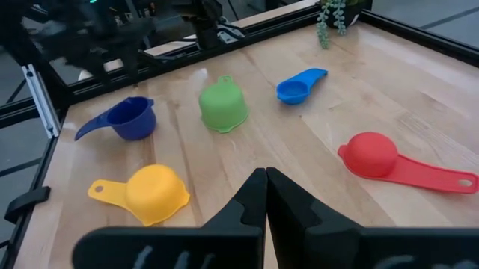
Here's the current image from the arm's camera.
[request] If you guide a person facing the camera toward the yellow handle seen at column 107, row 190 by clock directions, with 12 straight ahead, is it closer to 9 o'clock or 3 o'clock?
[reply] 3 o'clock.
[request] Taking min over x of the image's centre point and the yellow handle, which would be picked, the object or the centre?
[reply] The object.
